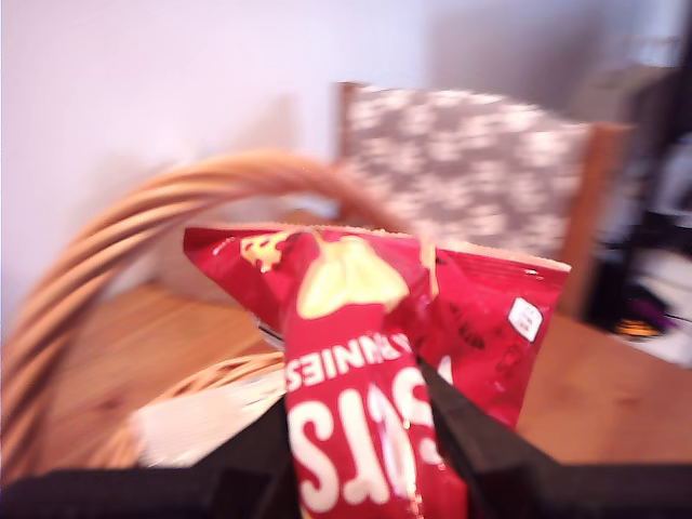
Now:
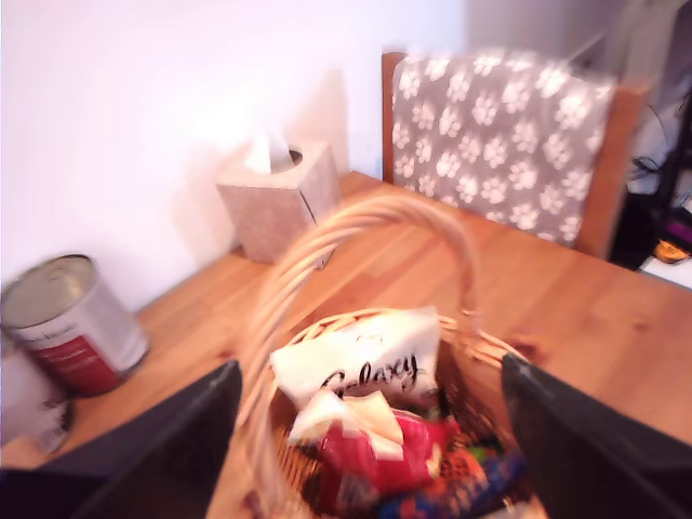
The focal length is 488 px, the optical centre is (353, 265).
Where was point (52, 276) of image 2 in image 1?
out of view
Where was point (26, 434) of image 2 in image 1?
out of view
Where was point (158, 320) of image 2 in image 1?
hidden
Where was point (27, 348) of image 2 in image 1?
out of view
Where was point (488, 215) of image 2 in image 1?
hidden
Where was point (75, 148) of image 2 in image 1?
out of view
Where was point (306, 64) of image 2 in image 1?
[254, 82]
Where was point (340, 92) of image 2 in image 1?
[291, 121]
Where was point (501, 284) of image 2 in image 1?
hidden
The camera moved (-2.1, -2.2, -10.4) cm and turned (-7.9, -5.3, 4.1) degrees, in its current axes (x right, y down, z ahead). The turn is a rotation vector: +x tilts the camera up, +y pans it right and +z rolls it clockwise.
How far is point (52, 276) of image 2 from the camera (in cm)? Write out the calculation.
In image 1: out of view, so can't triangulate
Depth: about 50.7 cm
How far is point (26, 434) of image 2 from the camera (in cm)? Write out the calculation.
In image 1: out of view, so can't triangulate
Depth: about 43.4 cm
